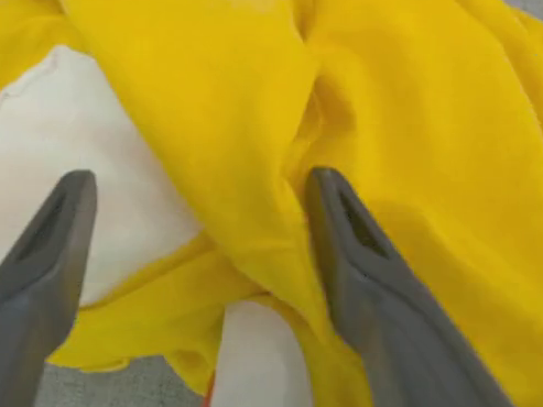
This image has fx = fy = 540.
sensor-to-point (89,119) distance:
11.6 centimetres
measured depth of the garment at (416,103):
13.1 centimetres
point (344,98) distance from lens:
12.8 centimetres
